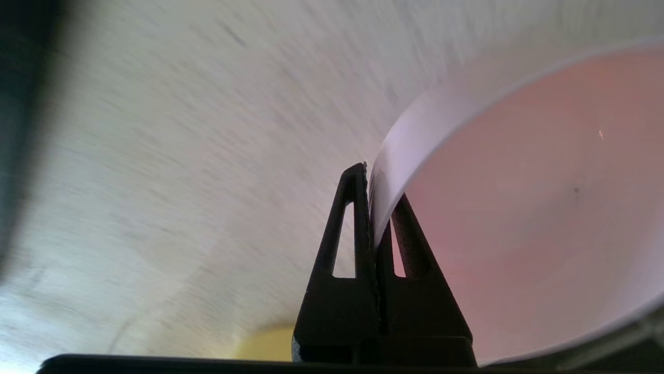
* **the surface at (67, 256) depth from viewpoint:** 18.1 centimeters
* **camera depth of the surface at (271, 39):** 12.2 centimeters
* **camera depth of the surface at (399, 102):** 13.5 centimeters
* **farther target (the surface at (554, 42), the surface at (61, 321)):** The surface at (61, 321)
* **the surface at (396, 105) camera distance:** 13.6 centimeters
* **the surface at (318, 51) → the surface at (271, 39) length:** 1.8 centimeters
